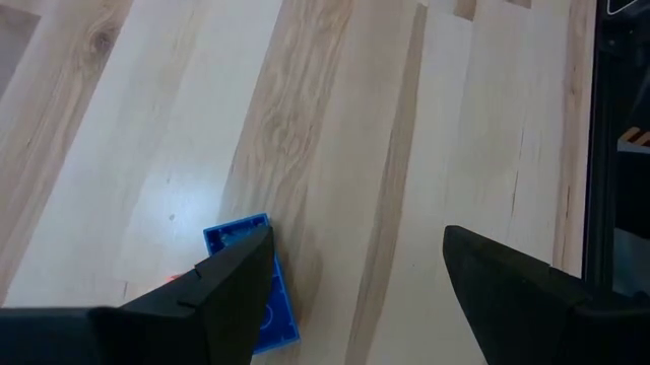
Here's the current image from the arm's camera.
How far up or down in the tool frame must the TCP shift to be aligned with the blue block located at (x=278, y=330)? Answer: 6.7 centimeters down
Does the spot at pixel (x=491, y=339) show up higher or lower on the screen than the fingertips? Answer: lower
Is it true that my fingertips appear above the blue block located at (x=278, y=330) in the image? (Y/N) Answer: Y
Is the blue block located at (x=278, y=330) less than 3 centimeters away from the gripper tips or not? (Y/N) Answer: N
